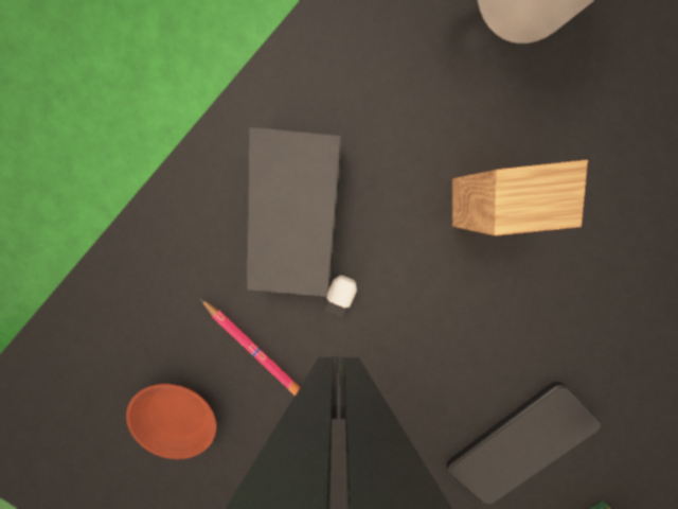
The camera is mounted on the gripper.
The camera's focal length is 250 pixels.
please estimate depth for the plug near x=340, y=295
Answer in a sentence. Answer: The estimated depth of the plug near x=340, y=295 from the camera is 222 mm.
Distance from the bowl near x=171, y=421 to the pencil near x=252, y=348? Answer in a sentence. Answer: The real-world distance between the pencil near x=252, y=348 and the bowl near x=171, y=421 is approximately 131 mm.
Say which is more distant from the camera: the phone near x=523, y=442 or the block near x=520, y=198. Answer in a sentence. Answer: In terms of distance to the camera, between the phone near x=523, y=442 and the block near x=520, y=198 the larger belongs to the phone.
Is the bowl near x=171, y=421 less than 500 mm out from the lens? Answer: yes
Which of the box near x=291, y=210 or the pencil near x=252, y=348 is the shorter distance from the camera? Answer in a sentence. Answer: Comparing the box near x=291, y=210 with the pencil near x=252, y=348, the nearer to the camera is the box.
